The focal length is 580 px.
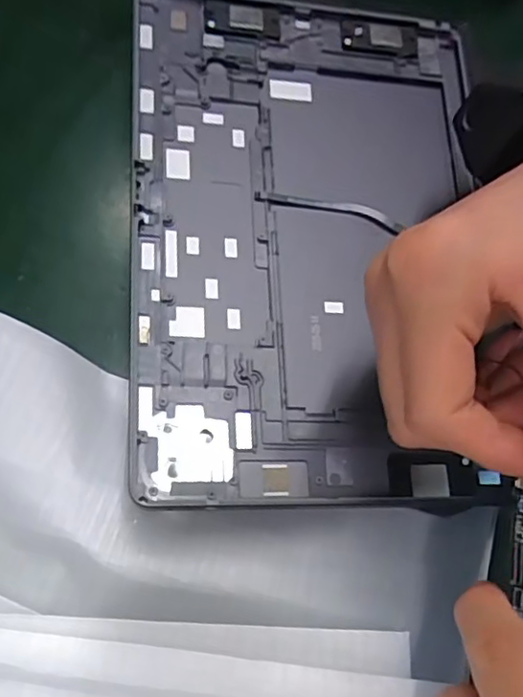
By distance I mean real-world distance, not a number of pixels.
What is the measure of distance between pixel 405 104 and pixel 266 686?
11.22 inches

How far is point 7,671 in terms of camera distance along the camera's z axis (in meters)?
0.157

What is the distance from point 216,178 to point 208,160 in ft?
0.036

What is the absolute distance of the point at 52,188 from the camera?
11.97 inches

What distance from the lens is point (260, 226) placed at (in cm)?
28.1

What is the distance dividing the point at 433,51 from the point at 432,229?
21.2 centimetres

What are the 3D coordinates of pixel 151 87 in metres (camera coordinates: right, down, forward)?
(-0.051, -0.113, 0.304)

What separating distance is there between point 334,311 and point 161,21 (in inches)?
6.50

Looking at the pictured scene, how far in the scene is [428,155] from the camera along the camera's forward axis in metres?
0.318

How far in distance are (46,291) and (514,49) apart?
32.8 cm

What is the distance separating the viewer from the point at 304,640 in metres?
0.185

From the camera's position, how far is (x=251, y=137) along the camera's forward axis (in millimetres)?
303

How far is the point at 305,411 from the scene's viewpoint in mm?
243

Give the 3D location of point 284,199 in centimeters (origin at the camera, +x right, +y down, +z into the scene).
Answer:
(1.0, -6.2, 28.8)

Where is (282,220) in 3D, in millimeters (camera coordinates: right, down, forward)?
(9, -52, 285)

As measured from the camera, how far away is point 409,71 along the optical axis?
0.337 metres

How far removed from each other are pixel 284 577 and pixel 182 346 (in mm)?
105

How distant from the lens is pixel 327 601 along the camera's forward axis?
8.83 inches
